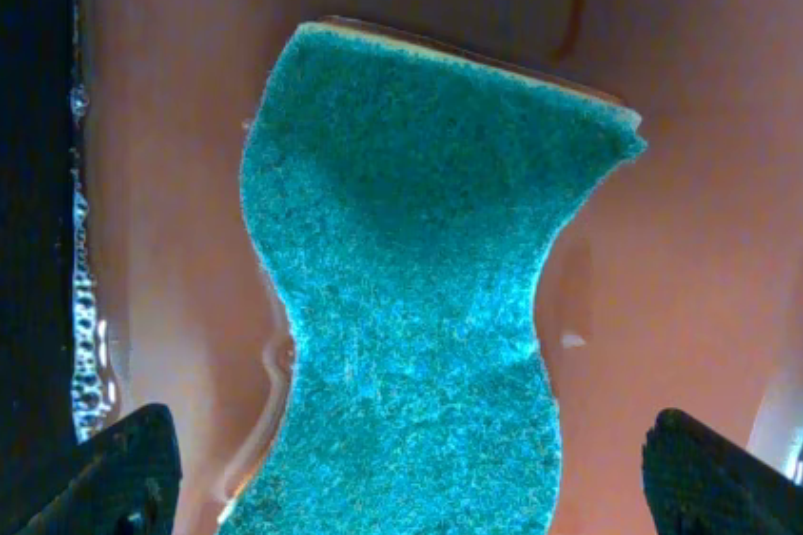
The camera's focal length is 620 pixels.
Give the up/down error between the gripper's forward axis and the green sponge at (427, 160), measured in the wrist camera view. 3.1 centimetres up.
how far left-right is the green sponge at (427, 160) relative to the hand 0.4 centimetres to the right.
